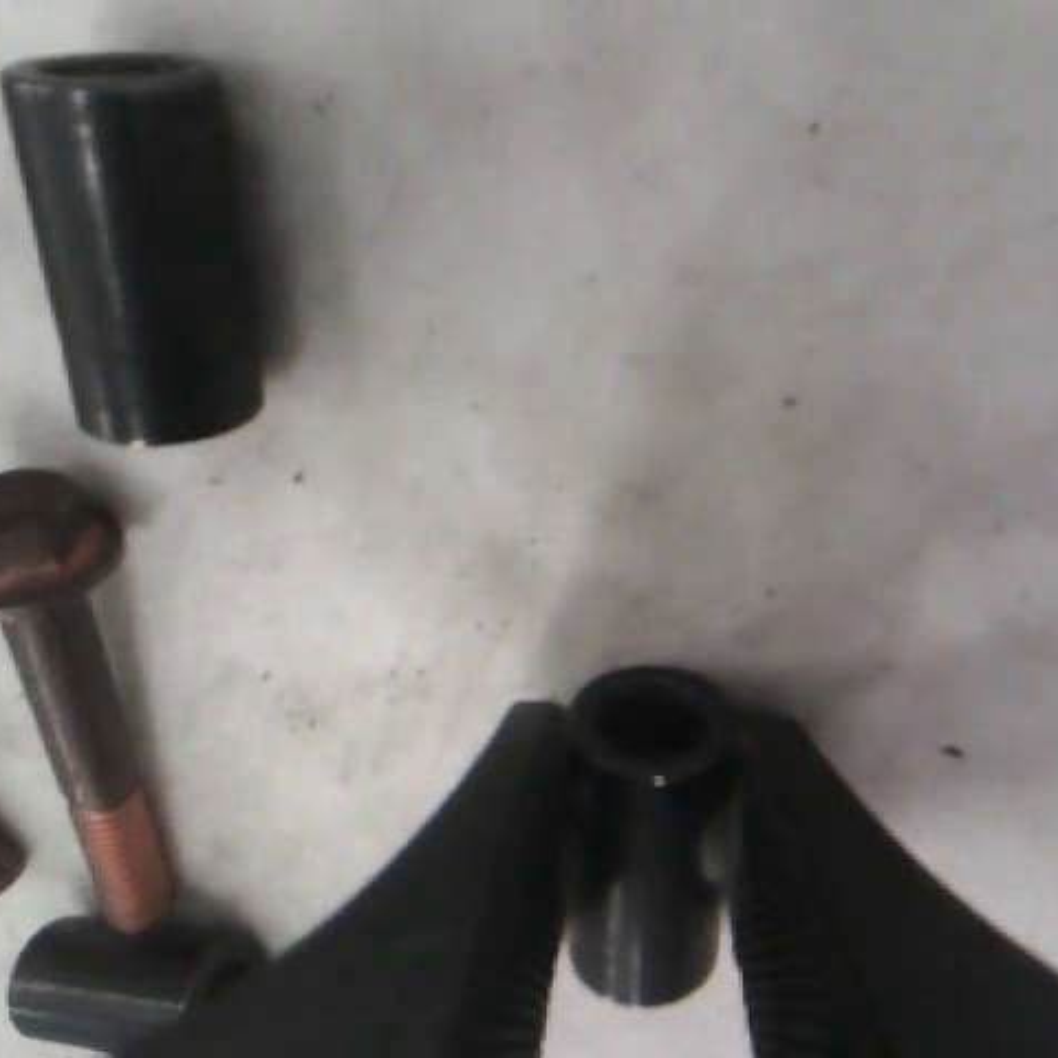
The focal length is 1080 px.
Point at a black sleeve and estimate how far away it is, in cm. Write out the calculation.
Pixel: (649, 880)
Edge pixels: (651, 1006), (655, 669)
Span in the image = sqrt((655 - 651)**2 + (1006 - 669)**2) = 337 px
Physical span ~ 3.7 cm
Depth = focal length * physical span / span in the image = 1080 * 3.7 / 337 = 11.9 cm
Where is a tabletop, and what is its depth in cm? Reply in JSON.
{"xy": [1054, 333], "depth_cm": 9.4}
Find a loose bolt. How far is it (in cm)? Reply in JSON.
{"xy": [71, 682], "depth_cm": 13.5}
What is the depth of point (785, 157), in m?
0.09
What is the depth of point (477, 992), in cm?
6.7
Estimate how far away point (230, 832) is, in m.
0.15
